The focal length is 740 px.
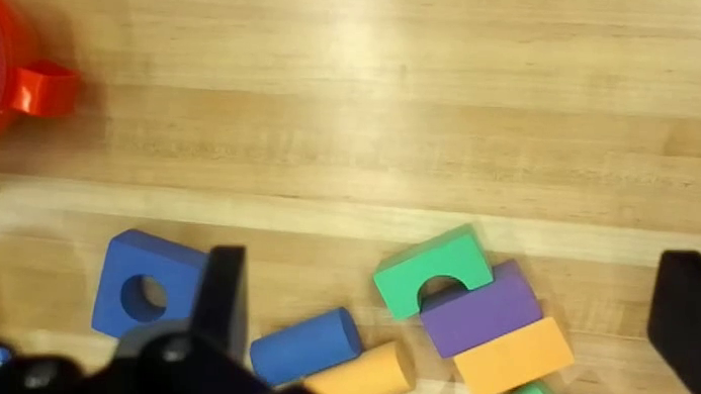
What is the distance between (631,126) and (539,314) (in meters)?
0.144

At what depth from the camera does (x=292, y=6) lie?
53.9cm

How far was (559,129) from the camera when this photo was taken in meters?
0.527

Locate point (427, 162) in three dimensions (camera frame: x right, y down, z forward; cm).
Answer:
(5.6, -2.6, 54.5)

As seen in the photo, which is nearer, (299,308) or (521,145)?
(521,145)

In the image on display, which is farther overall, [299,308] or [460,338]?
[299,308]

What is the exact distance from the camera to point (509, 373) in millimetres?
521

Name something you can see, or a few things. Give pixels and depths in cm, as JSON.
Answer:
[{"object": "yellow-orange rectangular block", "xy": [514, 359], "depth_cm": 51.9}, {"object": "yellow-orange cylinder block", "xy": [366, 379], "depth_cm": 53.3}, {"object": "green arch block", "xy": [433, 269], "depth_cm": 51.8}]

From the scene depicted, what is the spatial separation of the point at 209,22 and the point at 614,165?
0.309m

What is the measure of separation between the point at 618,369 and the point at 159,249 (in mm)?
354

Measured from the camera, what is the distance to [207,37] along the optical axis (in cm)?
55.3

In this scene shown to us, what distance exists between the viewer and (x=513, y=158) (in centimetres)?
53.6

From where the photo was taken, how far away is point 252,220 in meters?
0.574

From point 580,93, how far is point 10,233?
46.1cm

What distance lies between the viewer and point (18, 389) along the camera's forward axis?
0.326 feet

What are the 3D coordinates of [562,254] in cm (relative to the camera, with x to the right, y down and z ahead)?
(15.2, 4.1, 54.2)

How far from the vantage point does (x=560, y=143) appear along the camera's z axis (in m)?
0.529
